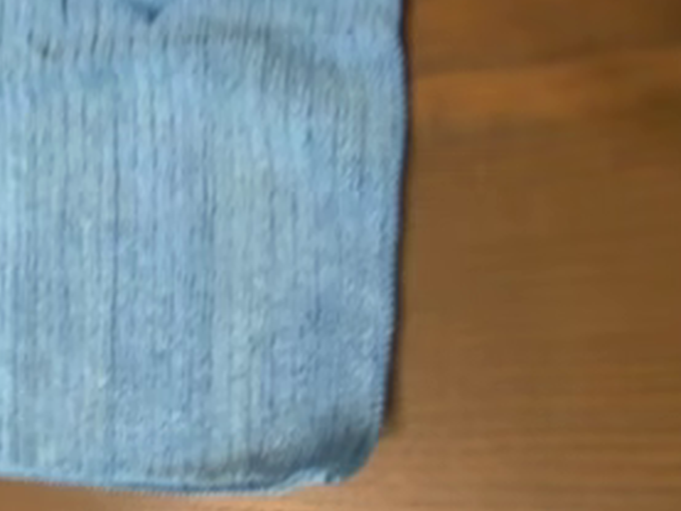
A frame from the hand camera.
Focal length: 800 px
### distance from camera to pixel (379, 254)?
It's about 0.251 metres away.

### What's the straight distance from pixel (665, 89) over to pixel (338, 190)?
approx 0.091 metres

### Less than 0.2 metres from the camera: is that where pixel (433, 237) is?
no

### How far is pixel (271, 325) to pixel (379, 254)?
Approximately 0.041 metres.

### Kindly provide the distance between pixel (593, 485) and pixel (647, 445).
~0.018 metres

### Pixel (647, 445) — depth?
0.232 metres, roughly.

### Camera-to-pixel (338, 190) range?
Around 0.256 metres.

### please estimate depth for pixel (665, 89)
The depth is 0.237 metres.

